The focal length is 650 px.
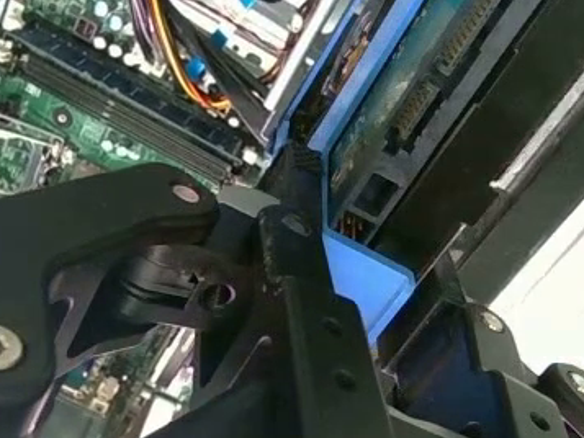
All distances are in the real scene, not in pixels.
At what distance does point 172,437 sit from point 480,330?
6.7 cm

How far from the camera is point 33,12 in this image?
35.9 cm

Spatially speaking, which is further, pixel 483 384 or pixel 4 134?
pixel 4 134

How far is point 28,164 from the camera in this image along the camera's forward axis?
15.65 inches

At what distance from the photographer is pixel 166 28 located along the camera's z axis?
303 mm

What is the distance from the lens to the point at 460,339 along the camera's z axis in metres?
0.117

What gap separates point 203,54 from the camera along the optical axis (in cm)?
30.8

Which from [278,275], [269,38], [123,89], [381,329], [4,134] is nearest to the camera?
[278,275]

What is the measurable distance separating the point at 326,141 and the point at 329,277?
2.36 inches

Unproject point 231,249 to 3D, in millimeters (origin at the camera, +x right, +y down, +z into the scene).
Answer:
(-10, 5, 113)

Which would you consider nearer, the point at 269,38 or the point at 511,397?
the point at 511,397

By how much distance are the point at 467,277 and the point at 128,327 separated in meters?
0.149

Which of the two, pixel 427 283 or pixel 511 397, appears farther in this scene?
pixel 427 283

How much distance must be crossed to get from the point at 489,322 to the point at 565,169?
10.2cm

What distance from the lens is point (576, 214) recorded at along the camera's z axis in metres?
0.399

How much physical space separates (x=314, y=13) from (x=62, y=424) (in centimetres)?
32.1

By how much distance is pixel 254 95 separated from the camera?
30.5 centimetres

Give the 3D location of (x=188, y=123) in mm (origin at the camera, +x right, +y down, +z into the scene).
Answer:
(-56, -52, 361)

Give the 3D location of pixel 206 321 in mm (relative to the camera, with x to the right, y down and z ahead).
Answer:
(-14, 17, 108)

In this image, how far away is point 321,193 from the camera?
0.134 meters

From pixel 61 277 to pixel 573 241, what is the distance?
38.3 centimetres

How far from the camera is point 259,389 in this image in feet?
0.266

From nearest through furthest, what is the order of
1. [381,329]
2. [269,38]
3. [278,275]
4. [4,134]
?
[278,275], [381,329], [269,38], [4,134]
